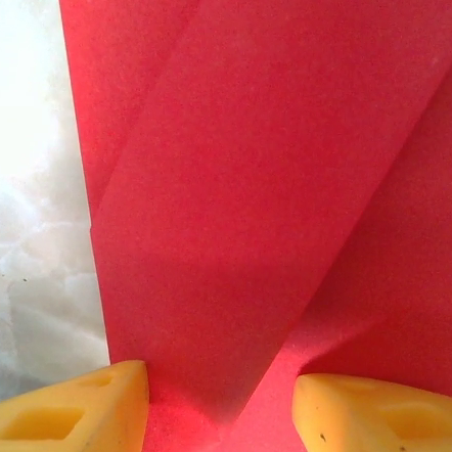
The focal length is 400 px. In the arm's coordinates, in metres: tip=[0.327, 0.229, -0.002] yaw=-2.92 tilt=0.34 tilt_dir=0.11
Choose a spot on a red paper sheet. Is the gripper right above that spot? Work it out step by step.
Red paper sheet: pixel (249, 107)
Going straight down, the gripper lands at: (233, 379)
Offset right in the image ≈ 0.005 m
Offset up in the image ≈ 0.061 m
Image right, in the arm's axes = (cos(yaw), sin(yaw)) = (cos(-2.92), sin(-2.92)) = (-0.976, -0.220)
Image up, in the arm's axes = (-sin(yaw), cos(yaw)) = (0.220, -0.976)
Move = offset right * image right + offset up * image up = 0.005 * (-0.976, -0.220) + 0.061 * (0.220, -0.976) = (0.009, -0.061) m
New position = tip + move = (0.327, 0.229) + (0.009, -0.061) = (0.336, 0.168) m
Length of the move = sqrt(0.009^2 + (-0.061)^2) = 0.062 m
Lined up (within 0.02 m)? 0.062 >= 0.02, so no
